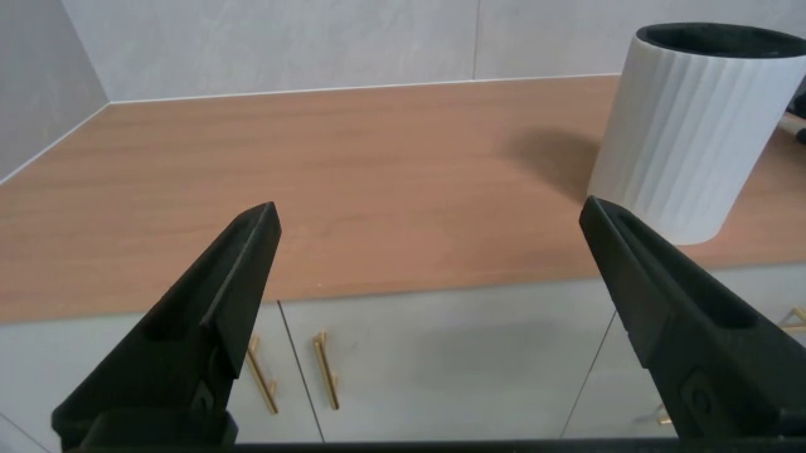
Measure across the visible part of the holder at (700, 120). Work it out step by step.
Real size: about 15.1 cm
Endpoints: (621, 77), (760, 153)
Size in pixels = sqrt((760 - 621)^2 + (153 - 77)^2) = 158 px
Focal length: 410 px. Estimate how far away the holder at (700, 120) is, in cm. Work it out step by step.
Depth = focal length * real size / size in pixels = 410 * 15.1 / 158 = 39.2 cm
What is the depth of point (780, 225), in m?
0.48
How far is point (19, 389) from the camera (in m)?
0.48
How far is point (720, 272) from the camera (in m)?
0.48
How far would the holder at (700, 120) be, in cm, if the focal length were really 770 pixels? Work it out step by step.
Depth = focal length * real size / size in pixels = 770 * 15.1 / 158 = 73.6 cm
